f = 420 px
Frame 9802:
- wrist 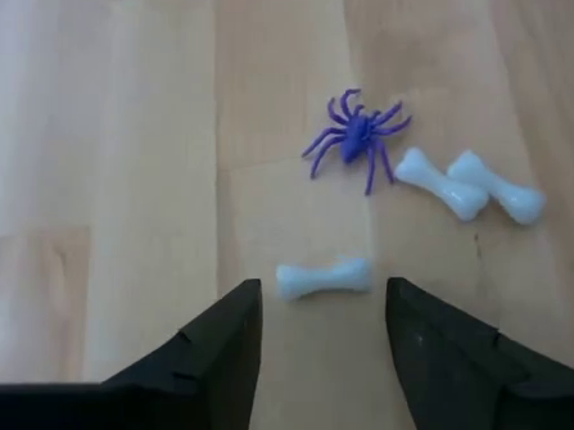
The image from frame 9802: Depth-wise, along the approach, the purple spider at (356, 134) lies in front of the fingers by 25 mm.
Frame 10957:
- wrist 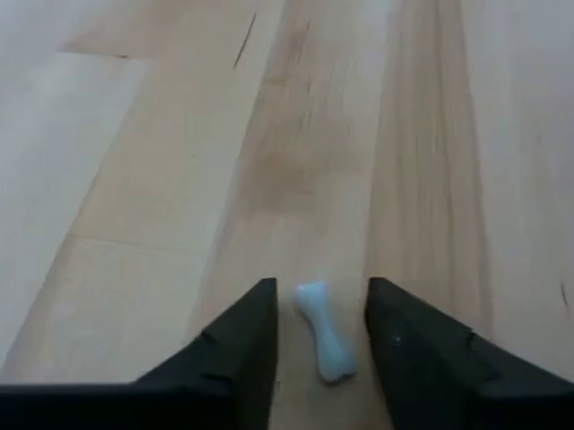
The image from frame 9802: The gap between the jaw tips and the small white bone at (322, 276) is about 6 mm.
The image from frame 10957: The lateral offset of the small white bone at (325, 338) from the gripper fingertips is 2 mm to the left.
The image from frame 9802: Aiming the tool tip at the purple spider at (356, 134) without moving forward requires 10 mm to the right and 39 mm up.
